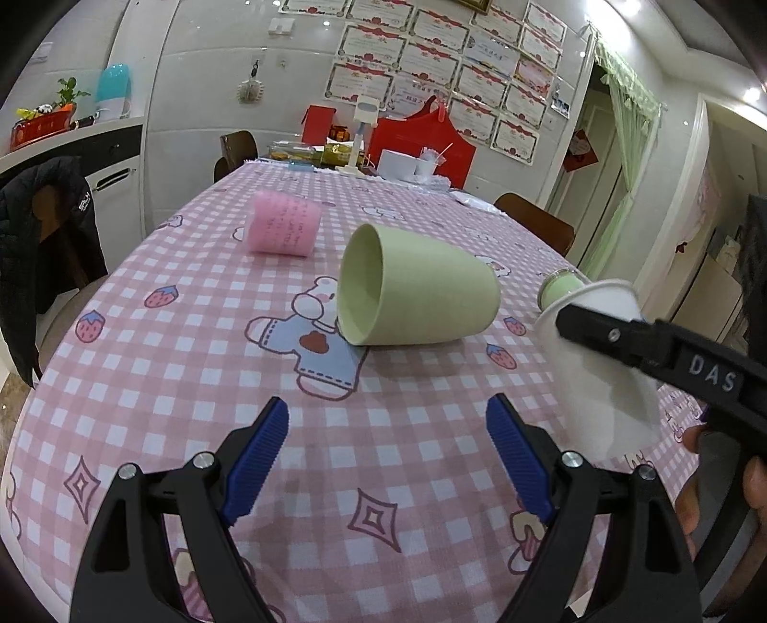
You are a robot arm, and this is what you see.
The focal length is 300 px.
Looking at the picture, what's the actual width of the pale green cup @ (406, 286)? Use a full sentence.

The width across the pale green cup @ (406, 286) works out to 6.7 centimeters.

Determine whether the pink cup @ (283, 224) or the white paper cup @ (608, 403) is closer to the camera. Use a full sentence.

Of the pink cup @ (283, 224) and the white paper cup @ (608, 403), the lower depth value goes to the white paper cup.

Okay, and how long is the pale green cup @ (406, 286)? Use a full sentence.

At its longest, the pale green cup @ (406, 286) measures roughly 11.7 centimeters.

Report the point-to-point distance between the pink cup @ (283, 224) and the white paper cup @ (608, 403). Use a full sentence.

The actual distance between the pink cup @ (283, 224) and the white paper cup @ (608, 403) is close to 26.8 centimeters.

